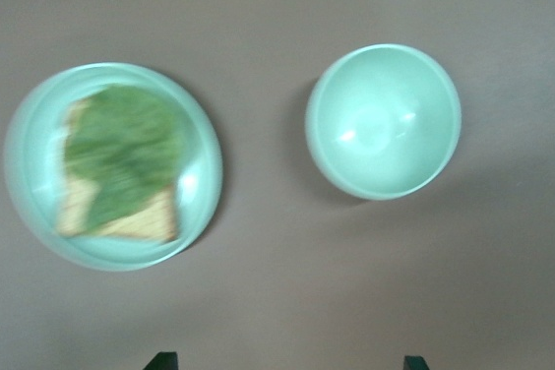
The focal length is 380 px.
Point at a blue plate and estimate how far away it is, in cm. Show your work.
Position in the image: (37, 132)
Opposite edges: (5, 166), (221, 166)
Size in pixels = 221 - 5 = 216 px
True size ~ 22.6 cm
Depth = focal length * true size / size in pixels = 380 * 22.6 / 216 = 39.8 cm
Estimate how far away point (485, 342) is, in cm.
44.1
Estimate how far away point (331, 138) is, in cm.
38.0
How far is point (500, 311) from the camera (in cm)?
43.5
